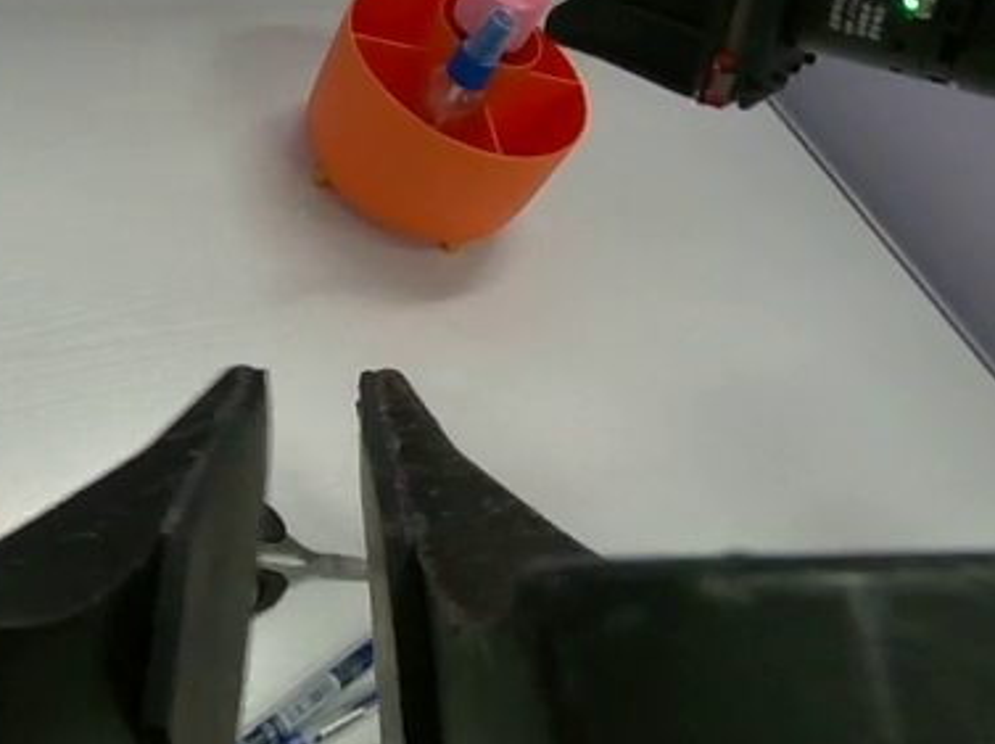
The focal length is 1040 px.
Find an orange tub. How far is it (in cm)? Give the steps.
Location: (449, 186)
Endpoints: (330, 48), (544, 179)
Apparent size = √((544 - 330)² + (179 - 48)²) = 251 px
Actual size ≈ 13.5 cm
Depth = focal length · actual size / apparent size = 1040 · 13.5 / 251 = 55.9 cm
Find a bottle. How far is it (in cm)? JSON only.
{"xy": [460, 80], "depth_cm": 51.3}
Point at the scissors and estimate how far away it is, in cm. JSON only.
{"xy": [291, 563], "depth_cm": 45.5}
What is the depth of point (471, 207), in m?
0.567
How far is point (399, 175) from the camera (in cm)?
55.4
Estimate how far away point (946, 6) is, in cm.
32.0
